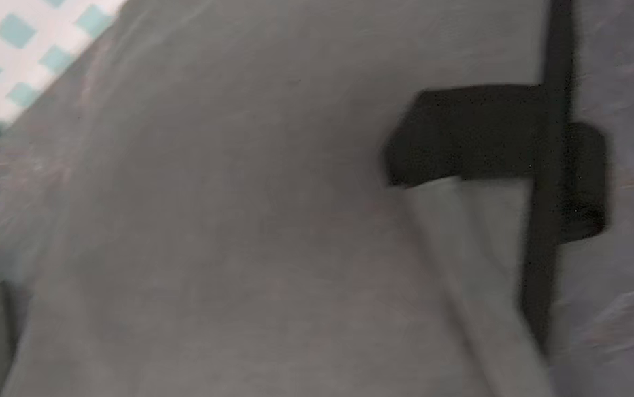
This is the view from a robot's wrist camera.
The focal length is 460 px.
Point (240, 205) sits 247mm from the camera.
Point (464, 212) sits 199mm from the camera.
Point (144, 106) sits 309mm from the camera.
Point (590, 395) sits 196mm from the camera.
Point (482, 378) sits 180mm from the camera.
